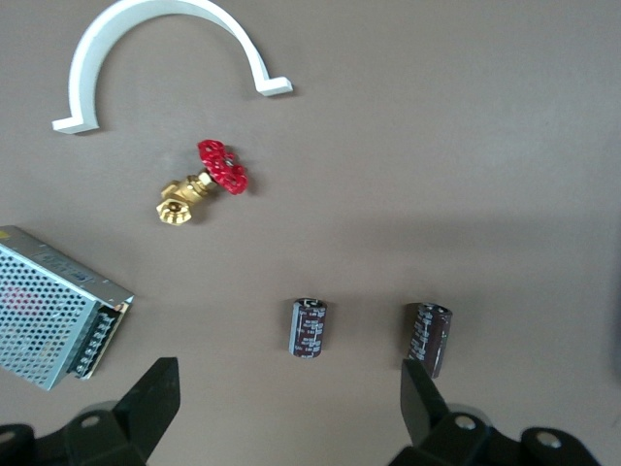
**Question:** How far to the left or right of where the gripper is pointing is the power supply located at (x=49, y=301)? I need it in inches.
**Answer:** Left: 8.6 in.

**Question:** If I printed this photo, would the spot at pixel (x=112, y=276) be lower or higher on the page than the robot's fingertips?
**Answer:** Higher.

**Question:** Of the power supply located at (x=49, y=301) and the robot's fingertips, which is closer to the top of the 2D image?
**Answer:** The power supply located at (x=49, y=301).

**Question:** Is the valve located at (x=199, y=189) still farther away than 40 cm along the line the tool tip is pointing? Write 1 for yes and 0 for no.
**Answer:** 0

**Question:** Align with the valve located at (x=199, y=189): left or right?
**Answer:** Left.

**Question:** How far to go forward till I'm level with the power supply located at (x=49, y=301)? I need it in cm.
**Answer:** ~15.6 cm.

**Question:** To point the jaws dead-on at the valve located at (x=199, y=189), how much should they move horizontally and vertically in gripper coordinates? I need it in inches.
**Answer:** Left: 3.3 in and up: 3.5 in.

